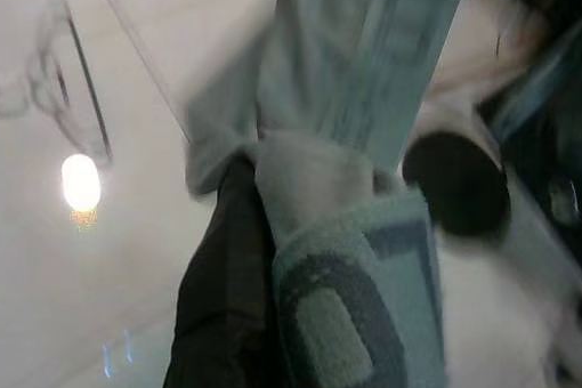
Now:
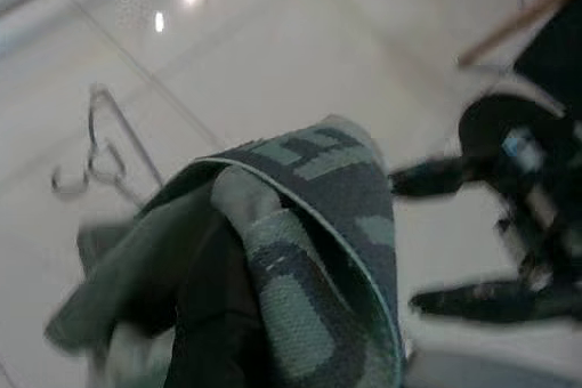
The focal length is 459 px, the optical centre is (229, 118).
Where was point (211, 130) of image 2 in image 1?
[168, 89]
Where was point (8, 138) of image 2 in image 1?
out of view
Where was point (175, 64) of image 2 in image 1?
[151, 13]
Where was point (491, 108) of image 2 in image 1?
[440, 145]
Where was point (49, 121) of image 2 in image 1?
[4, 32]
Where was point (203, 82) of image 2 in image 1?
[174, 39]
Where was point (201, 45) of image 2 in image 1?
[183, 1]
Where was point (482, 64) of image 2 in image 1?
[445, 101]
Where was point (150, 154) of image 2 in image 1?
[99, 95]
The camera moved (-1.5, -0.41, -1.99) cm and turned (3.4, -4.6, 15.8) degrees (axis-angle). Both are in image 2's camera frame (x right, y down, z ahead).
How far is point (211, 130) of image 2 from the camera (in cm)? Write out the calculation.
In image 1: (168, 89)
Lens distortion: small
Corrected for the turn = (168, 89) rotated by (-3.4, 4.6, -15.8) degrees = (203, 129)
Parallax in x = 203 - 211 = -8 px, too small to triangulate
Depth ≈ 97.8 cm
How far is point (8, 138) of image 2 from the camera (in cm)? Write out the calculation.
In image 1: out of view, so can't triangulate
Depth ≈ 90.8 cm
